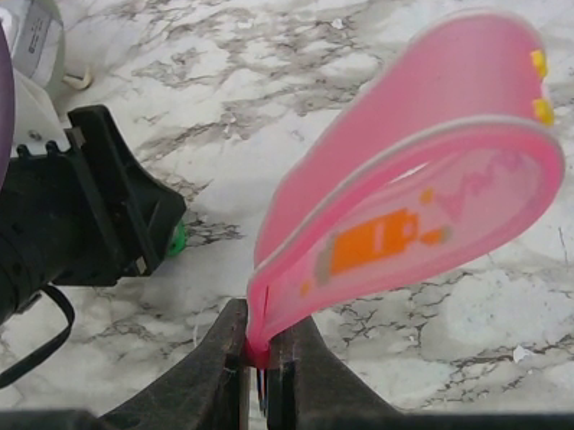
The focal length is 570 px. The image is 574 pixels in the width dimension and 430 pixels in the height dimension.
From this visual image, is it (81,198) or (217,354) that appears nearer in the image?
(217,354)

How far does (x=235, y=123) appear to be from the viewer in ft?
1.43

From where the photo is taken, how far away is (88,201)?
294mm

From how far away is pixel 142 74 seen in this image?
1.670 feet

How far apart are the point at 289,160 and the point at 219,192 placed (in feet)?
0.18

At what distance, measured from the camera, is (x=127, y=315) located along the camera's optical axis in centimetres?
39.1

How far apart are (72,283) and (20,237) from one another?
0.08 m

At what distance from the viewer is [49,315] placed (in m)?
0.42

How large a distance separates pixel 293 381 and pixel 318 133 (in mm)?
324

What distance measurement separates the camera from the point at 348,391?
0.279 ft

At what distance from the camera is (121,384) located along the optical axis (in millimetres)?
367

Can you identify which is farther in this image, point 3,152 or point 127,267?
point 127,267

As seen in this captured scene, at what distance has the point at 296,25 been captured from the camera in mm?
461

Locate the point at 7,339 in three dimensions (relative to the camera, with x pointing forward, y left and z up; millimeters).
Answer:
(424, 211, -94)

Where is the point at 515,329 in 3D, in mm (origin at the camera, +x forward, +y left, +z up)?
(291, -119, -60)

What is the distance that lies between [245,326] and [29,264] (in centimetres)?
18.4
